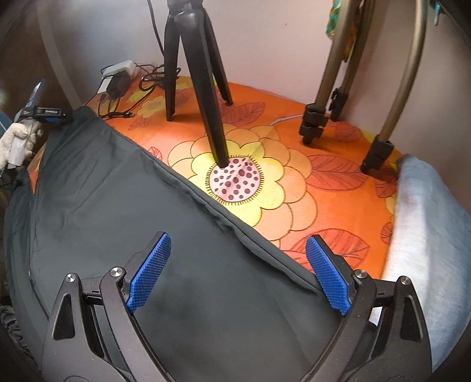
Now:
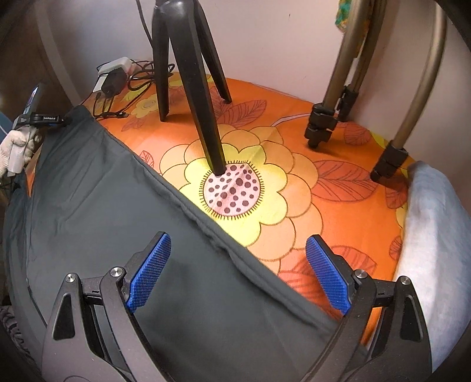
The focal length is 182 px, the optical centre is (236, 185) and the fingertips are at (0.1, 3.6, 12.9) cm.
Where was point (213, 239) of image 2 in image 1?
[220, 219]
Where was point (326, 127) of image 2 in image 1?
[318, 124]
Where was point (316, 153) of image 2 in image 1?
[309, 148]
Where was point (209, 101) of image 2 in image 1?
[215, 101]
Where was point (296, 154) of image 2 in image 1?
[291, 149]
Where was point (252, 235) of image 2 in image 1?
[254, 218]
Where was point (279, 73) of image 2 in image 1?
[276, 77]
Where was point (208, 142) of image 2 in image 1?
[214, 137]
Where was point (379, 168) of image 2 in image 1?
[368, 161]
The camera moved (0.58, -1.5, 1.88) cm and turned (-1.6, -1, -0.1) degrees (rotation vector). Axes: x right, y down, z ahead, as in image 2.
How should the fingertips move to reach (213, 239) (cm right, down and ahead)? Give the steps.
In image 1: (220, 219)
Lens distortion: too large to triangulate
Depth ≈ 13.2 cm
Right of the camera ≈ -1.7 cm
Down from the camera ≈ 4.1 cm
Offset = (right, down, depth) − fingertips = (-1.7, 4.1, 13.2) − (0.1, 3.6, 12.9) = (-1.8, 0.5, 0.3) cm
Between the fingers? yes
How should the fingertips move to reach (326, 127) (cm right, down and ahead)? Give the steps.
In image 1: (318, 124)
Lens distortion: too large to triangulate
Depth ≈ 15.0 cm
Right of the camera ≈ 8.5 cm
Down from the camera ≈ -5.5 cm
Offset = (right, down, depth) − fingertips = (8.5, -5.5, 15.0) − (0.1, 3.6, 12.9) = (8.4, -9.1, 2.1) cm
Between the fingers? no
